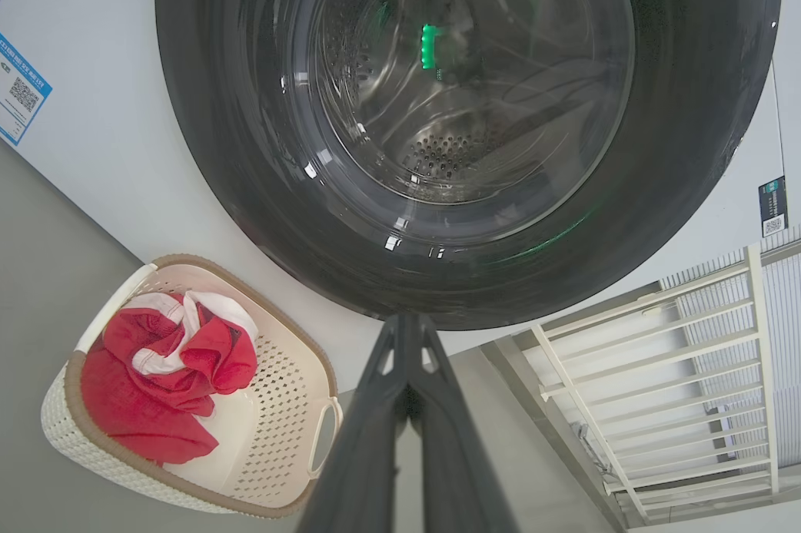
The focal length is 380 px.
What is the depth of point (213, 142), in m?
0.40
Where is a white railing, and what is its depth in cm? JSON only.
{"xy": [646, 363], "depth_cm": 144.9}
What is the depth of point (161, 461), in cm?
37.7
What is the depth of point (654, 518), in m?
1.82
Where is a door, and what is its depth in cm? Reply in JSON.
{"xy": [260, 187], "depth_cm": 41.6}
